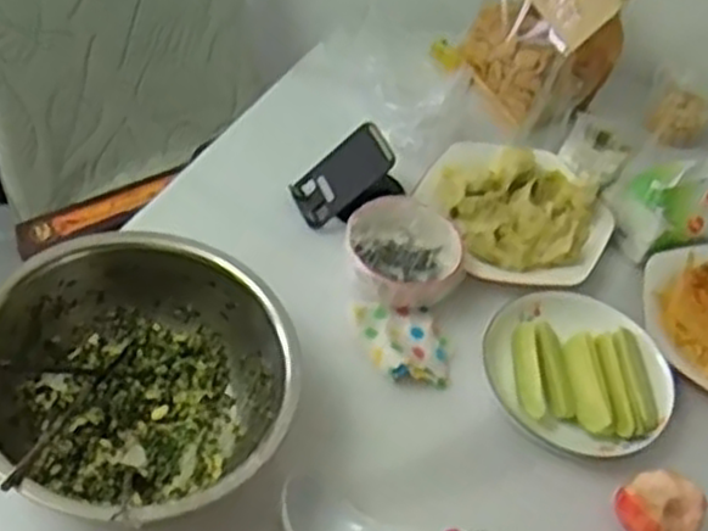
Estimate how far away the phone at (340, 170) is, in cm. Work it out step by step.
Edge pixels: (294, 203), (393, 153)
Physical size across the view ≈ 11.7 cm
Size in pixels = √((393 − 294)² + (203 − 153)²) = 111 px
Focal length ≈ 880 px
Depth = focal length × physical size / size in pixels = 880 × 11.7 / 111 = 92.8 cm
